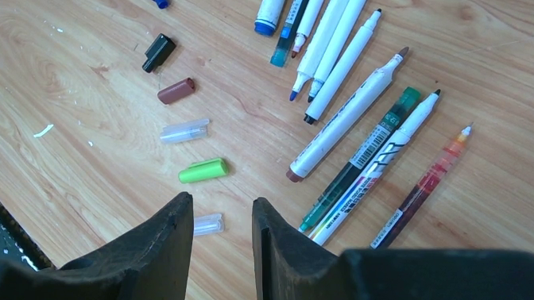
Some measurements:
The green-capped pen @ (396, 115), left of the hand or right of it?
Right.
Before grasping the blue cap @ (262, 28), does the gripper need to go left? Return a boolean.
False
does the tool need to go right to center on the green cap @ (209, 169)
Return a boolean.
False
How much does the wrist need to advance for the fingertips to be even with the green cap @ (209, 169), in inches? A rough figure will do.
3 in.
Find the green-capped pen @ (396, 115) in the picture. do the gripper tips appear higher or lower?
Lower.
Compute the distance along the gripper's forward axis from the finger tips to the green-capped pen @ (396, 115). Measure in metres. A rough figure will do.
0.08 m.
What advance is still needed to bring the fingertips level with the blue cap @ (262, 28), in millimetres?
147 mm.
